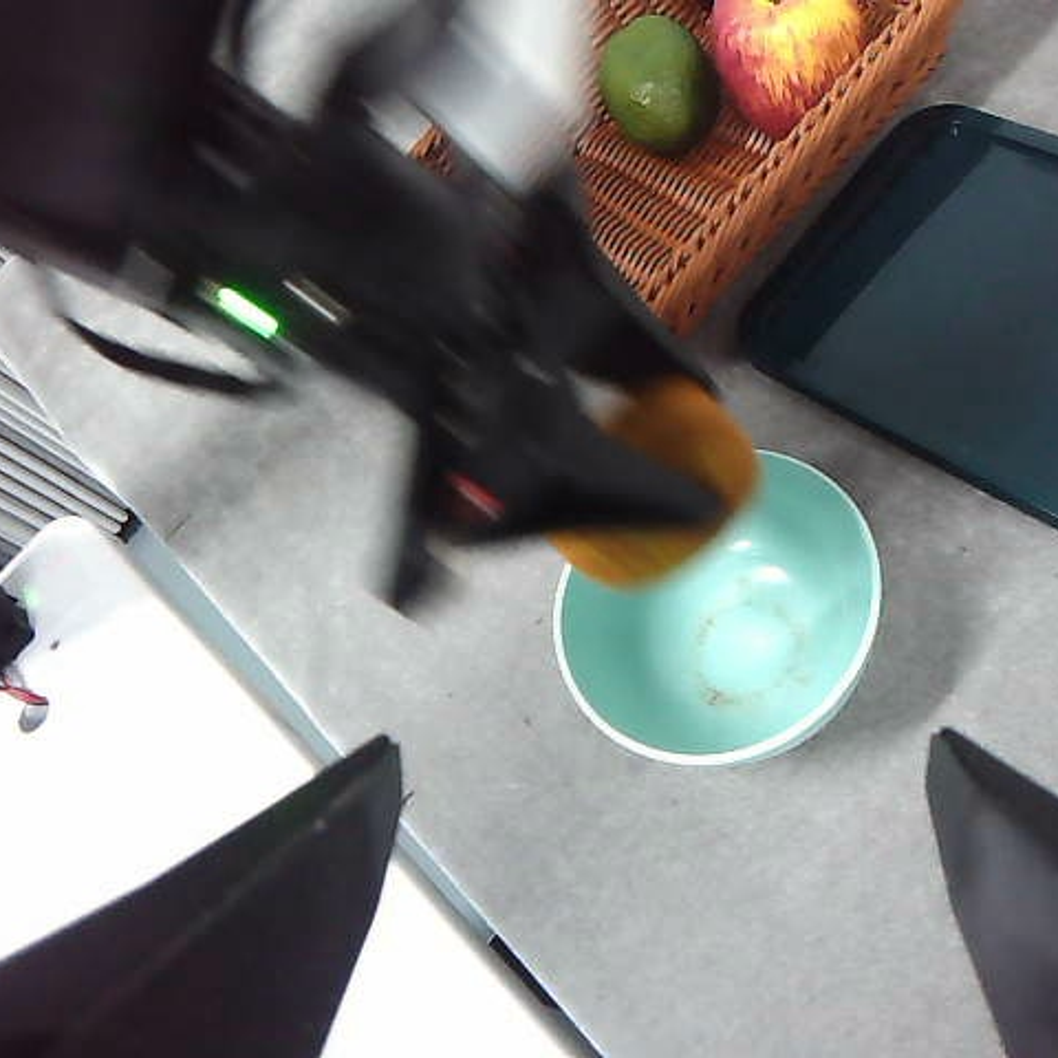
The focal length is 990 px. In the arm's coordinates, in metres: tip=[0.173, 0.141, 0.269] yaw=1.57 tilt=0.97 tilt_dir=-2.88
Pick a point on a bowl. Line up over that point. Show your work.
Bowl: at (721, 662)
Where the gripper would land: (930, 995)
Error right in the picture ≈ -0.064 m
Error up in the picture ≈ 0.122 m
Picture right, in the arm's axes = (cos(yaw), sin(yaw)) = (cos(1.57), sin(1.57)) = (0.001, 1.000)
Picture up, in the arm's axes = (-sin(yaw), cos(yaw)) = (-1.000, 0.001)
Move = error right × picture right + error up × picture up = -0.064 × (0.001, 1.000) + 0.122 × (-1.000, 0.001) = (-0.122, -0.064) m
Goal = tip + move = (0.173, 0.141) + (-0.122, -0.064) = (0.051, 0.077) m
Distance to move = √((-0.122)² + (-0.064)²) = 0.138 m
Lined up to begin with (within 0.02 m)? 0.138 ≥ 0.02, so no
